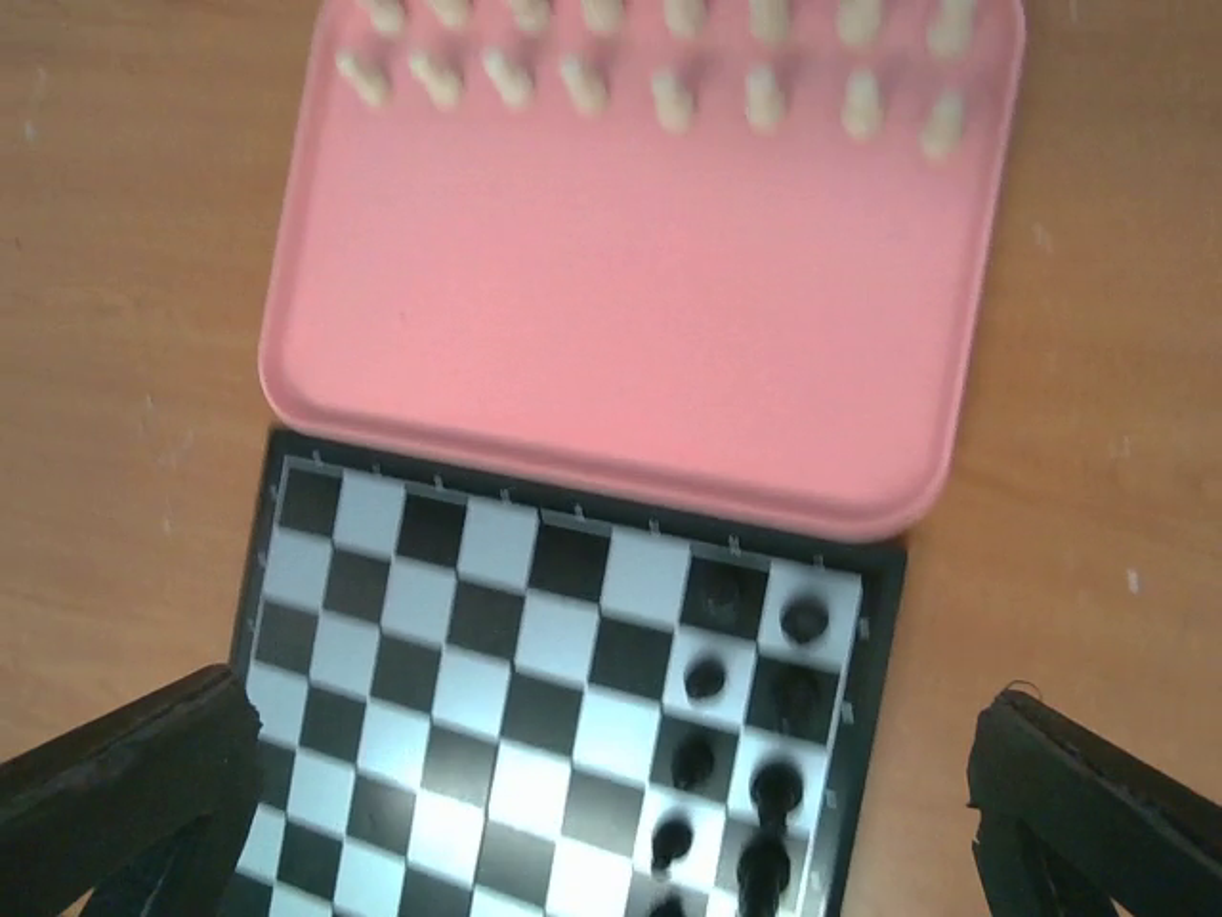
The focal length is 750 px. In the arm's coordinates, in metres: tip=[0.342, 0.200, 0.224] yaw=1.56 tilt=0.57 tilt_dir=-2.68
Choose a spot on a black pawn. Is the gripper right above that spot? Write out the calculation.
Black pawn: pixel (804, 619)
Where the gripper would land: (767, 574)
Error right in the picture: about 0.013 m
Error up in the picture: about -0.016 m
Picture right, in the arm's axes = (cos(yaw), sin(yaw)) = (cos(1.56), sin(1.56)) = (0.011, 1.000)
Picture up, in the arm's axes = (-sin(yaw), cos(yaw)) = (-1.000, 0.011)
Move = error right * picture right + error up * picture up = 0.013 * (0.011, 1.000) + (-0.016) * (-1.000, 0.011) = (0.016, 0.013) m
Goal = tip + move = (0.342, 0.200) + (0.016, 0.013) = (0.358, 0.213) m
Length of the move = sqrt(0.016^2 + 0.013^2) = 0.021 m
Lined up (within 0.02 m)? 0.021 >= 0.02, so no
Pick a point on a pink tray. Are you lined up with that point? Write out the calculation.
Pink tray: pixel (715, 319)
Where the gripper would land: (767, 574)
Error right in the picture: about -0.022 m
Error up in the picture: about 0.101 m
Picture right, in the arm's axes = (cos(yaw), sin(yaw)) = (cos(1.56), sin(1.56)) = (0.011, 1.000)
Picture up, in the arm's axes = (-sin(yaw), cos(yaw)) = (-1.000, 0.011)
Move = error right * picture right + error up * picture up = -0.022 * (0.011, 1.000) + 0.101 * (-1.000, 0.011) = (-0.101, -0.021) m
Goal = tip + move = (0.342, 0.200) + (-0.101, -0.021) = (0.241, 0.179) m
Length of the move = sqrt((-0.101)^2 + (-0.021)^2) = 0.103 m
Lined up (within 0.02 m)? 0.103 >= 0.02, so no
